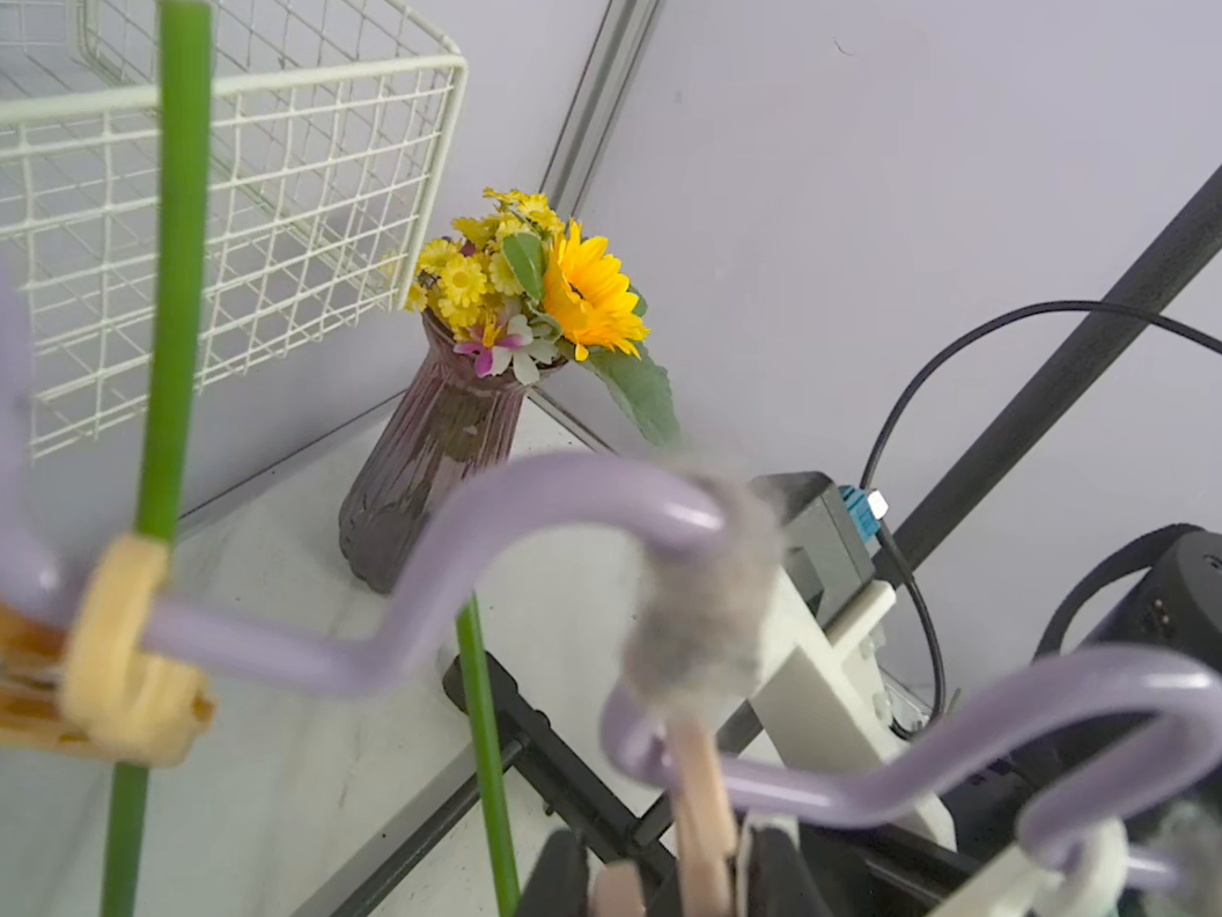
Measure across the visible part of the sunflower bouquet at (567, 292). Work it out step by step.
True span ≈ 8.0 cm
Edges: (532, 384), (589, 238)
Span in pixels = √((589 − 532)² + (384 − 238)²) = 157 px
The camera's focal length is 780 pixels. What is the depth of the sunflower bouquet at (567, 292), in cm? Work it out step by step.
Distance = focal length × true span / span in pixels = 780 × 8.0 / 157 = 39.7 cm
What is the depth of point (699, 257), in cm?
70.1
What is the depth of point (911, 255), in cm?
62.1
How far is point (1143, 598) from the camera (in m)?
0.20
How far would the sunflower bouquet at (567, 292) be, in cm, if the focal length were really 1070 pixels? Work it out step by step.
Distance = focal length × true span / span in pixels = 1070 × 8.0 / 157 = 54.5 cm
